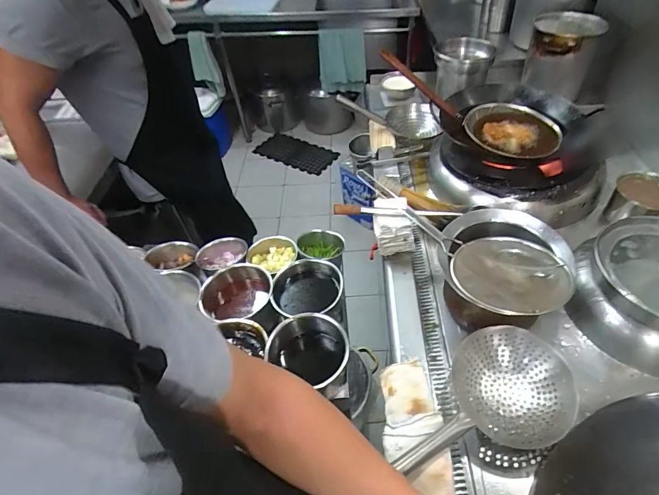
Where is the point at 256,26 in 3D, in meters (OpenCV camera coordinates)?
(-0.371, -1.174, 2.081)

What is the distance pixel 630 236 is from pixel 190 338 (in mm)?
986

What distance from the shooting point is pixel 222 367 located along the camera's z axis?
0.315 m

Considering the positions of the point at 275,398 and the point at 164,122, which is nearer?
the point at 275,398

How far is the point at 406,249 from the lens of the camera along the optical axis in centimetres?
98.4

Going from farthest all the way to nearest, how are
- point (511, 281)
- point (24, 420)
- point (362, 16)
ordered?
point (362, 16), point (511, 281), point (24, 420)

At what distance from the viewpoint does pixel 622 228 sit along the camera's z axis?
0.846 meters

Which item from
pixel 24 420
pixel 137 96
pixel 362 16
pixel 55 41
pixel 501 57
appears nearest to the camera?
pixel 24 420

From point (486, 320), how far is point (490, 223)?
229 mm

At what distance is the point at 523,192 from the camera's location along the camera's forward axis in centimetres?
101.5

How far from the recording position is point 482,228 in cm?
87.8

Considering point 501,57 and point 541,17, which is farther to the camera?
point 501,57

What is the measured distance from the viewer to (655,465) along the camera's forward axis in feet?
1.632

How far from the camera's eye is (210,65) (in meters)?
2.506

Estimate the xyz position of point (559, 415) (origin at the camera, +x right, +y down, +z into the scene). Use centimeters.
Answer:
(43.5, 31.6, 67.4)

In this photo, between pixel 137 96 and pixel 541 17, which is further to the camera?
pixel 541 17

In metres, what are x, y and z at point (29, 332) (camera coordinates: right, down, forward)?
(-0.127, 0.036, 0.179)

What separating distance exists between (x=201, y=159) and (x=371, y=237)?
102.3 centimetres

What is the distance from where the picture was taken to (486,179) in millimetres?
1055

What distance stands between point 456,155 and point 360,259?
1028 millimetres

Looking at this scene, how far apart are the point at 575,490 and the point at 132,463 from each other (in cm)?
58.9

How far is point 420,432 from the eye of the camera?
65.9cm

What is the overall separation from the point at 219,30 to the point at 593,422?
2.492m
